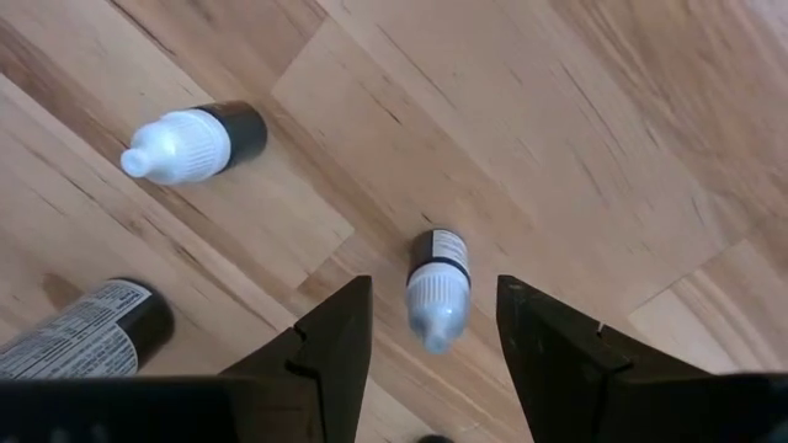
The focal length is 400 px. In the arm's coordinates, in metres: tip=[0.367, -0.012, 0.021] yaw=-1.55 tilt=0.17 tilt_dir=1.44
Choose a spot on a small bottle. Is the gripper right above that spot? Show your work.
Small bottle: pixel (203, 137)
Where the gripper would land: (439, 290)
Offset right in the picture: about -0.058 m
Offset up in the picture: about 0.041 m
Picture right, in the arm's axes = (cos(yaw), sin(yaw)) = (cos(-1.55), sin(-1.55)) = (0.021, -1.000)
Picture up, in the arm's axes = (-sin(yaw), cos(yaw)) = (1.000, 0.021)
Move = offset right * picture right + offset up * picture up = -0.058 * (0.021, -1.000) + 0.041 * (1.000, 0.021) = (0.040, 0.059) m
Goal = tip + move = (0.367, -0.012) + (0.040, 0.059) = (0.407, 0.047) m
Distance to move = sqrt(0.040^2 + 0.059^2) = 0.071 m
Lined up (within 0.02 m)? 0.071 >= 0.02, so no
